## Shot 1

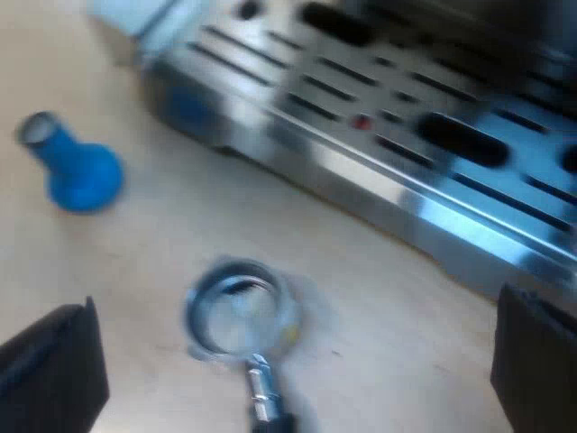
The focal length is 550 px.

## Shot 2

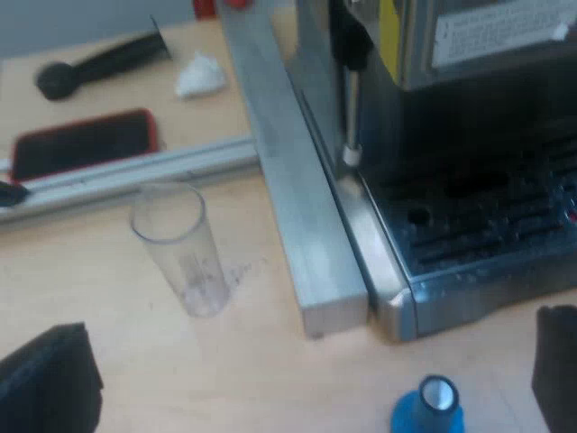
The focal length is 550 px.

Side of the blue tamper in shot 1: left.
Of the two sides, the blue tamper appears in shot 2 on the right.
